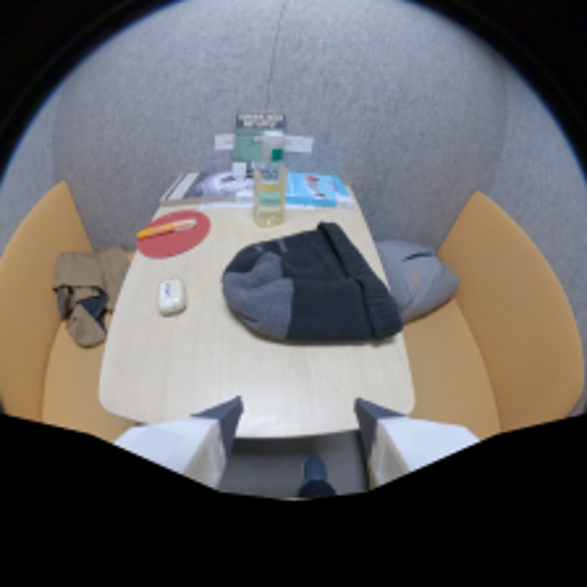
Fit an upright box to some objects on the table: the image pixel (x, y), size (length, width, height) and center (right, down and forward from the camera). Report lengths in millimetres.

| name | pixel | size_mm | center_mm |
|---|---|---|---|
| white earbud case | [171, 300] | [52, 40, 24] | [-180, 7, 312] |
| dark gray beanie | [318, 284] | [234, 226, 51] | [13, -19, 344] |

